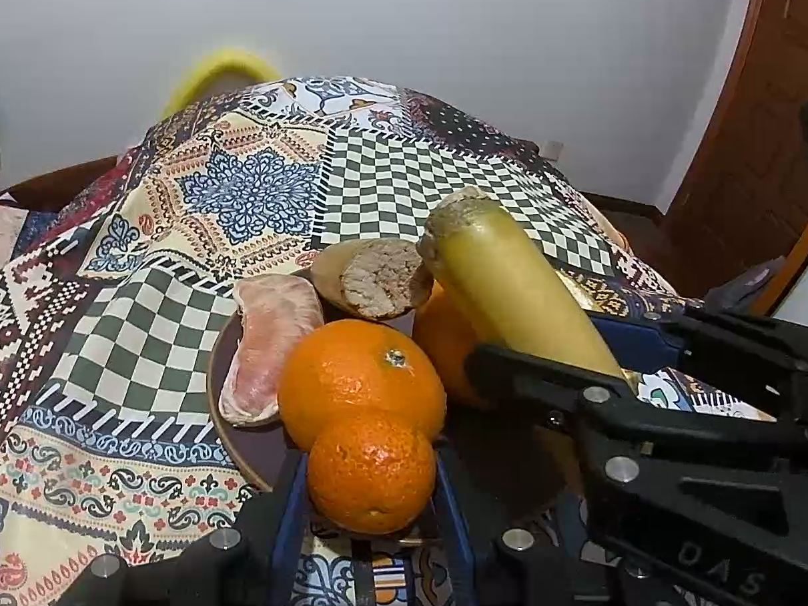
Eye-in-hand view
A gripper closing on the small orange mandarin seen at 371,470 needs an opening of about 3.4 cm.
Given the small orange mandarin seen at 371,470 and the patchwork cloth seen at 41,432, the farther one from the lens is the patchwork cloth.
